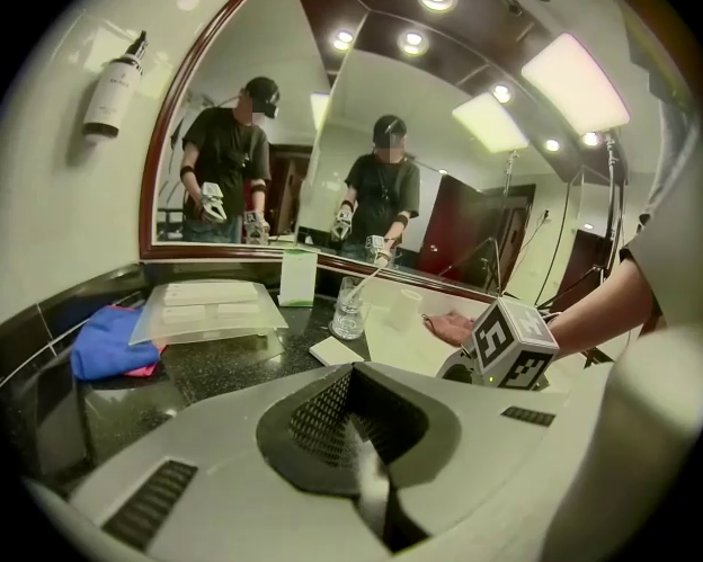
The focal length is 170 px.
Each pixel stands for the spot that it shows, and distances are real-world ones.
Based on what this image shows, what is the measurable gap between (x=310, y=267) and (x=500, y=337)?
1.382 feet

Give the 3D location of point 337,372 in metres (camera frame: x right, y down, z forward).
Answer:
(-0.008, 0.053, 0.092)

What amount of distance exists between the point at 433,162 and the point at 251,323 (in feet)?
7.140

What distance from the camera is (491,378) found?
0.437 ft

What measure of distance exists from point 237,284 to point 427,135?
2.125 metres

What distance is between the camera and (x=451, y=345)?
0.446 m

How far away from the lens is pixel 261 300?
355 millimetres

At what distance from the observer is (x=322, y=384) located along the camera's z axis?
7.6cm

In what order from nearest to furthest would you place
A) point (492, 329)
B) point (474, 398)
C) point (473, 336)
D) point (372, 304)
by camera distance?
point (474, 398) → point (492, 329) → point (473, 336) → point (372, 304)

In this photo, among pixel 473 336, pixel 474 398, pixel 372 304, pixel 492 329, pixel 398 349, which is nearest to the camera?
pixel 474 398

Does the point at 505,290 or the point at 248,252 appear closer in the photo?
the point at 248,252

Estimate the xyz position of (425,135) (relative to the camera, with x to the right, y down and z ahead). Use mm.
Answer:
(780, -1523, 1367)

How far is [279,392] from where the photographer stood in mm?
65

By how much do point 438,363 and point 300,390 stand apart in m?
0.396

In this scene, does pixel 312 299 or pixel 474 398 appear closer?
pixel 474 398

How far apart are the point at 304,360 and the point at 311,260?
0.264m

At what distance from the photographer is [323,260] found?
1.632 feet

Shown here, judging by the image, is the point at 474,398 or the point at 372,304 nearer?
the point at 474,398

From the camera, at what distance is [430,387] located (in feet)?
0.230

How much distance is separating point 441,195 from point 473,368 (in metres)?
2.036

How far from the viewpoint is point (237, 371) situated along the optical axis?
21.3 centimetres

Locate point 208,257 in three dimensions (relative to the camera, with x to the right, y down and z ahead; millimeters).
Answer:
(-331, -54, 323)

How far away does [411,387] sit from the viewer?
0.072m
